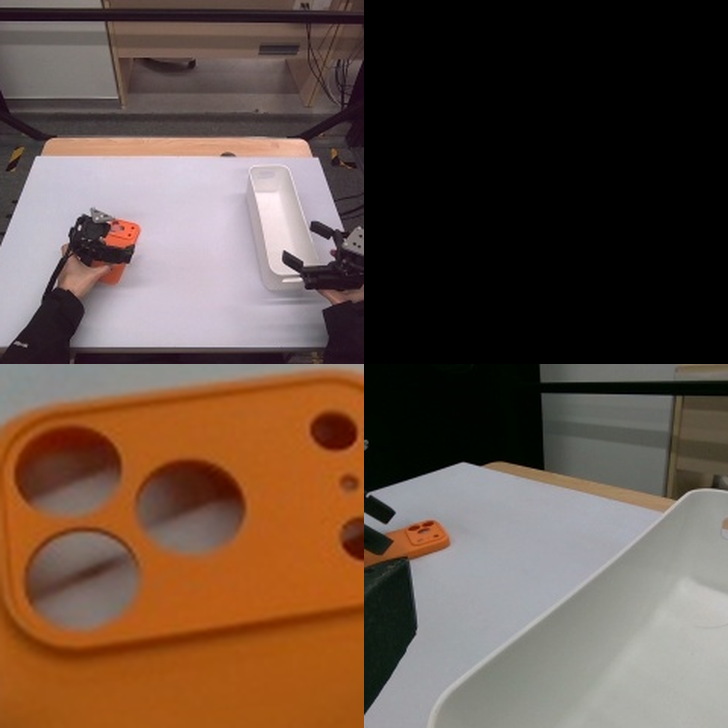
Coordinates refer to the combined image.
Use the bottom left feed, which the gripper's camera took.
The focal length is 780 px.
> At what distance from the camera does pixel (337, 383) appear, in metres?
0.136 m
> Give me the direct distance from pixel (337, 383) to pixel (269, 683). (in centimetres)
5.5 cm
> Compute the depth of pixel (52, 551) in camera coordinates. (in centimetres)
13.3 cm
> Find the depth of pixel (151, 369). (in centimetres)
15.3 cm
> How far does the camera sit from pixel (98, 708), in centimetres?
11.1 cm
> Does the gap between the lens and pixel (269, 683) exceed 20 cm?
No
